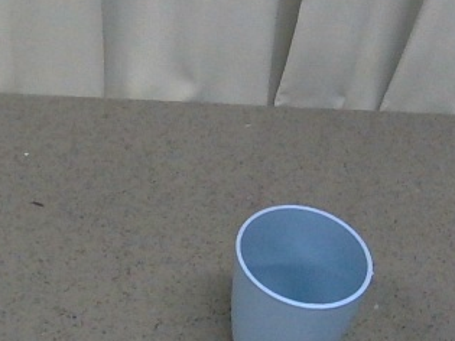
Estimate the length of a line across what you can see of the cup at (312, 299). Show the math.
Physical size ≈ 7.2 cm
Opposite edges: (233, 295), (360, 302)
Apparent size = sqrt((360 - 233)^2 + (302 - 295)^2) = 127 px
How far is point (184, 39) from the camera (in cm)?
62.8
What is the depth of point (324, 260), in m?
0.371
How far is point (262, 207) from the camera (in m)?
0.523
